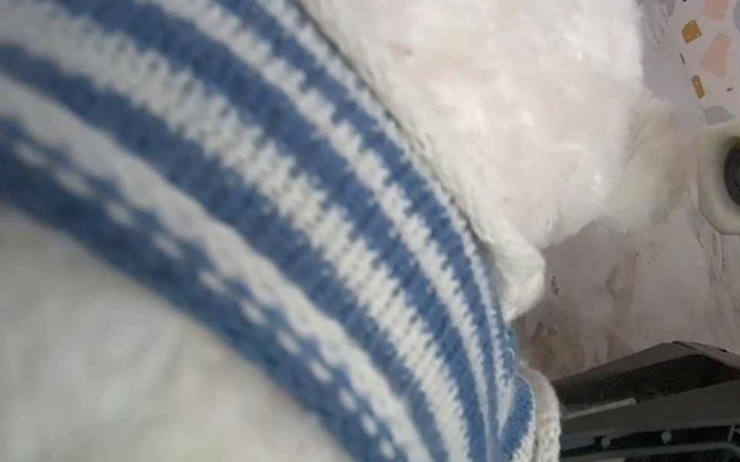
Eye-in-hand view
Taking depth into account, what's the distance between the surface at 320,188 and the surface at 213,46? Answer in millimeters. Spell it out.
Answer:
Eighteen millimetres
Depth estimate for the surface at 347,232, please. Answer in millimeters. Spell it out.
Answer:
Sixty-six millimetres
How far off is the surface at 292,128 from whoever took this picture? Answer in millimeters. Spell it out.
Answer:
Sixty-six millimetres
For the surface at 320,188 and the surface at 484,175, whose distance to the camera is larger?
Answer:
The surface at 484,175
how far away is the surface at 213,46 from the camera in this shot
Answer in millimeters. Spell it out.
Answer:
Sixty-six millimetres
